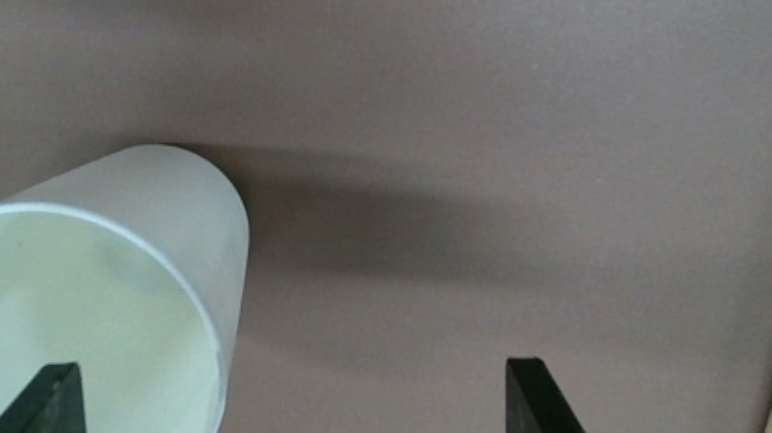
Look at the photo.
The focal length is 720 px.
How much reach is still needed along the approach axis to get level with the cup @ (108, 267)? 0.070 m
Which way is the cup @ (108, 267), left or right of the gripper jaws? left
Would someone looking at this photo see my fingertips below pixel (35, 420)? no
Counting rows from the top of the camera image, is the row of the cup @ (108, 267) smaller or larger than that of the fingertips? smaller
